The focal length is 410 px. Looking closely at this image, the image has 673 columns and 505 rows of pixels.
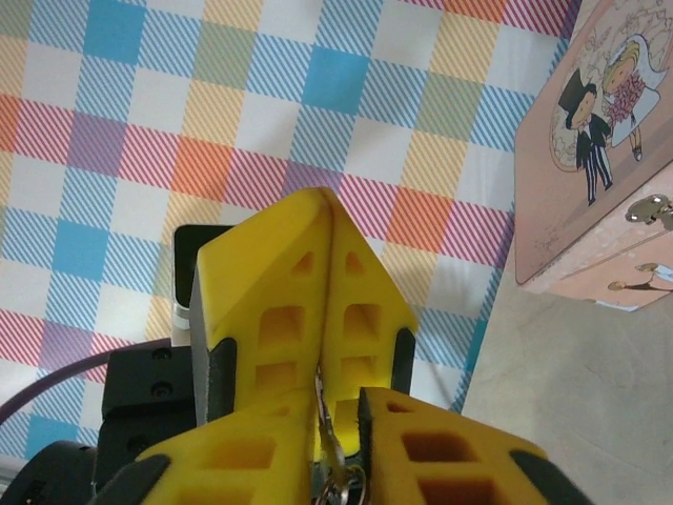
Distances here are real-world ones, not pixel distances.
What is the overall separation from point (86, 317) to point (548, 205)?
2.297ft

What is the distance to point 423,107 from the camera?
0.620m

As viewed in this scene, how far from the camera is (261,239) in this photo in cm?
9.1

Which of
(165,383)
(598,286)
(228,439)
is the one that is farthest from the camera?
(598,286)

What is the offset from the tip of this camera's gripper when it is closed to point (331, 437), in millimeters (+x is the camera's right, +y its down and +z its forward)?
(-1, 7, 1)

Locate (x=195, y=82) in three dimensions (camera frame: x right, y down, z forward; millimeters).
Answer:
(-209, -263, 630)

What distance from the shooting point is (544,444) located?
0.379 m

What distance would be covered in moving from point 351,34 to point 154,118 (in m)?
0.329

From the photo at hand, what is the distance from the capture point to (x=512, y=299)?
51.9 centimetres

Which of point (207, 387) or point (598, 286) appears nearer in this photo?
point (207, 387)

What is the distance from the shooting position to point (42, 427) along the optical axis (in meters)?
0.717

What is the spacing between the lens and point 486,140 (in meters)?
0.621

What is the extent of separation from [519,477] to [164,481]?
49 millimetres

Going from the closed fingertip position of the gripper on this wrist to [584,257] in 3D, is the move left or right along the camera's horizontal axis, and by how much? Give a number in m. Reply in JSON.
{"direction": "right", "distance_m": 0.158}

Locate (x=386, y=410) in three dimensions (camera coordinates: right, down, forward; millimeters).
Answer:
(10, 30, 78)

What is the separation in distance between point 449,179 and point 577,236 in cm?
39.4

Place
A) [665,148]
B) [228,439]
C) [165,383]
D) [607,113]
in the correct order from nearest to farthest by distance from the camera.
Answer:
[228,439] → [165,383] → [665,148] → [607,113]

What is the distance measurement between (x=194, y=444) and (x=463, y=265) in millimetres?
622

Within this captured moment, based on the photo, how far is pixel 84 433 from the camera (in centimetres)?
71.1

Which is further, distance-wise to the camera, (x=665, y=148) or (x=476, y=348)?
(x=476, y=348)

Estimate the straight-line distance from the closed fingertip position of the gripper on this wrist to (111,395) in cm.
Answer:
7.5

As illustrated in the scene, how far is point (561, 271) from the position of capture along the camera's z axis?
277mm

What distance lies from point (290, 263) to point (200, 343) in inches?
1.21

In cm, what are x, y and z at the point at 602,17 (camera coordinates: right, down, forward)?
(18.9, -16.5, 28.6)

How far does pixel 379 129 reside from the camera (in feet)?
2.057

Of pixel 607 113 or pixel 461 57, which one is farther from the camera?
pixel 461 57

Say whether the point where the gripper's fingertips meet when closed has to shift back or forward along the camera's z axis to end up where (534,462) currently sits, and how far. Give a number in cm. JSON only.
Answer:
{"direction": "back", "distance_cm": 3.3}
